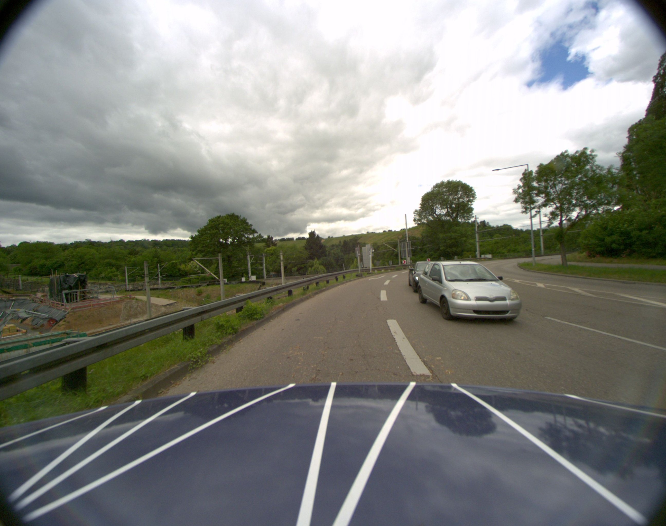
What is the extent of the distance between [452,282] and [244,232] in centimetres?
6333

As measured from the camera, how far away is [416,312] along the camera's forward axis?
25.2 ft

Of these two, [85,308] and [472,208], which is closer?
[85,308]

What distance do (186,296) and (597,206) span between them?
5989 cm

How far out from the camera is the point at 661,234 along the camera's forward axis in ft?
62.9

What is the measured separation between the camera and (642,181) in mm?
11937

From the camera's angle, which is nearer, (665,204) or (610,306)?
(610,306)

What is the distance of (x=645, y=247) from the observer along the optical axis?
20.6 meters

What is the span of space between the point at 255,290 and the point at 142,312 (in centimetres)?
1852

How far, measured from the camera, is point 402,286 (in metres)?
14.9

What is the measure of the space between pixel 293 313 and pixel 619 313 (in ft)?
31.8

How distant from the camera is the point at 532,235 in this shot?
25.3 m

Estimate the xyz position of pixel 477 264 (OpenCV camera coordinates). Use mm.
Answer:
(22236, -112, 36416)

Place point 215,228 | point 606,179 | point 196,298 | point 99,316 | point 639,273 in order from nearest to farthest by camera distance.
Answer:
point 639,273 < point 606,179 < point 99,316 < point 196,298 < point 215,228

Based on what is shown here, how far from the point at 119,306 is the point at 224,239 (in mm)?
29901

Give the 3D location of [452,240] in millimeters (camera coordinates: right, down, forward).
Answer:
(34604, -7365, 68277)

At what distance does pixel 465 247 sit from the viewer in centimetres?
6796

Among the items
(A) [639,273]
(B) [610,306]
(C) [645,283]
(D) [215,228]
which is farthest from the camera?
(D) [215,228]

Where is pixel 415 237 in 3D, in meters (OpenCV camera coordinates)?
(26.58, -9.35, 76.80)

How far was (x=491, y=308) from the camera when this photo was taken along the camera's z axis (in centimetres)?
525

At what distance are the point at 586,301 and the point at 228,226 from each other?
65620 millimetres

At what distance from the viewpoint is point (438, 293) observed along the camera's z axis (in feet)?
20.9

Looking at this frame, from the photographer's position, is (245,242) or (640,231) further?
(245,242)
